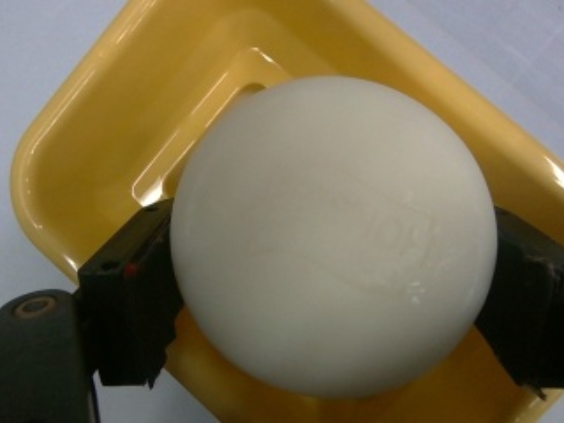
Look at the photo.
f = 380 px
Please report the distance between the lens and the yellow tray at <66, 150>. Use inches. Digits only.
3.9
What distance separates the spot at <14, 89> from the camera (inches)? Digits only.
5.2
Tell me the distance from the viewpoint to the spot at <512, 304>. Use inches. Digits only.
2.9
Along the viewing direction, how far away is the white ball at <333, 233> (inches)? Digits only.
2.5
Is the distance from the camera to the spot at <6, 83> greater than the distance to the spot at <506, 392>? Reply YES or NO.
YES
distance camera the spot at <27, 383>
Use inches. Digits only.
2.0
